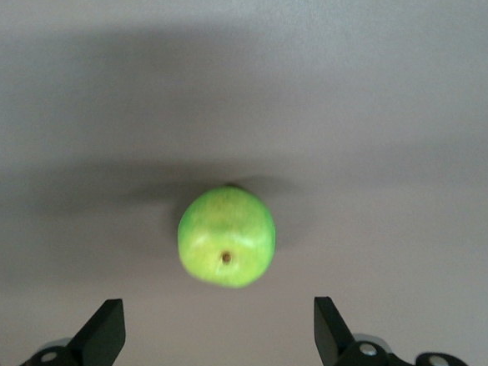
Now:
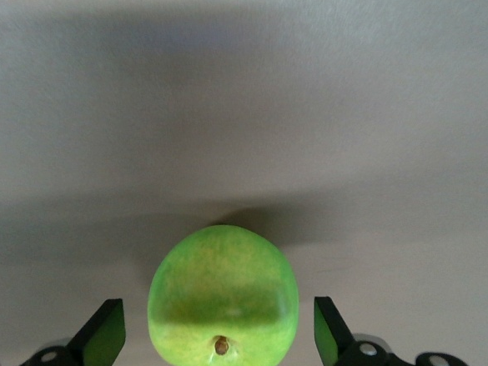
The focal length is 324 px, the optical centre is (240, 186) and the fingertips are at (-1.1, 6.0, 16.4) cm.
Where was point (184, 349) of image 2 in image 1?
[203, 257]
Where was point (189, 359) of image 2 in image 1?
[206, 267]
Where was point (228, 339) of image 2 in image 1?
[230, 253]
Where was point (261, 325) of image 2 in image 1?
[252, 241]
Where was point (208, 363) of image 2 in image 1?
[217, 272]
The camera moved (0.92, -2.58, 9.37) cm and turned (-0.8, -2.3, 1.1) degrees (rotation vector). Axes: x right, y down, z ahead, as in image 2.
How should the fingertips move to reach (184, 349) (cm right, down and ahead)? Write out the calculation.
Same point in image 1: (203, 257)
Lens distortion: small
Without the rotation = (203, 257) rotated by (0.8, 2.3, -1.1) degrees = (218, 253)
Disparity in y = 253 - 349 = -96 px
Pixels from centre = 253 - 186 = 67 px
Depth = (focal length * move down - pixels from centre * move ahead) / disparity = (324 * (-2.58) - 67 * 9.37) / (-96) = (-835.92 - 627.79) / (-96) = -1463.71 / (-96) = 15.2 cm
Right of the camera = (x - centre x) * depth / focal length = (184 - 240) * 15.2 / 324 = -2.6 cm
Down from the camera = (y - centre y) * depth / focal length = (349 - 186) * 15.2 / 324 = 7.6 cm
Offset = (right, down, depth) - fingertips = (-2.6, 7.6, 15.2) - (-1.1, 6.0, 16.4) = (-1.5, 1.6, -1.2) cm
Between the fingers? maybe
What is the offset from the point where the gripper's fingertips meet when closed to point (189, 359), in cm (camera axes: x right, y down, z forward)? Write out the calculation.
Same point in image 1: (206, 267)
Lens distortion: small
Without the rotation = (206, 267) rotated by (0.8, 2.3, -1.1) degrees = (221, 262)
Disparity in y = 262 - 359 = -97 px
Pixels from centre = 262 - 186 = 76 px
Depth = (focal length * move down - pixels from centre * move ahead) / disparity = (324 * (-2.58) - 76 * 9.37) / (-97) = (-835.92 - 712.12) / (-97) = -1548.04 / (-97) = 16.0 cm
Right of the camera: about -2.5 cm
Down from the camera: about 8.7 cm
Offset = (right, down, depth) - fingertips = (-2.5, 8.7, 16.0) - (-1.1, 6.0, 16.4) = (-1.4, 2.7, -0.4) cm
Between the fingers? no
